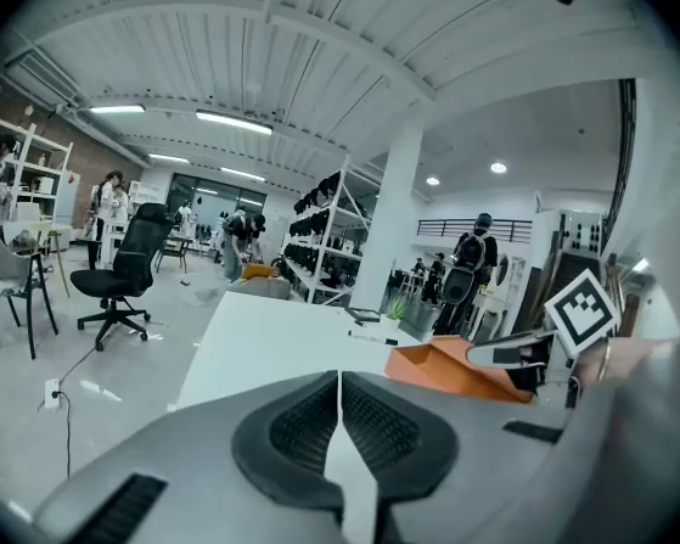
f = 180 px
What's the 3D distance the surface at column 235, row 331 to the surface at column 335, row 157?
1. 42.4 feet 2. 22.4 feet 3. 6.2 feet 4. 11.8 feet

4.

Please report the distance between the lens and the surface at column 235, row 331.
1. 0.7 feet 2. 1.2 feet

2.

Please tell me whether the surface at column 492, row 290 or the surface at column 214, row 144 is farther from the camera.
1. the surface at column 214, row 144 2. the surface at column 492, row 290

1.

